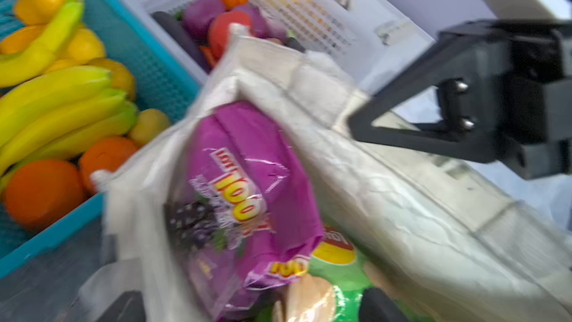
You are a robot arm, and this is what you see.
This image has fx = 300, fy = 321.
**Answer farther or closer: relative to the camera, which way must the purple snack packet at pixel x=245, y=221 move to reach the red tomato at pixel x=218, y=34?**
farther

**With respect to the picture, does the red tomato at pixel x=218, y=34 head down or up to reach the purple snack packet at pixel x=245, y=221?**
down

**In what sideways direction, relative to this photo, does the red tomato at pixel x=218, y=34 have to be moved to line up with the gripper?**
right

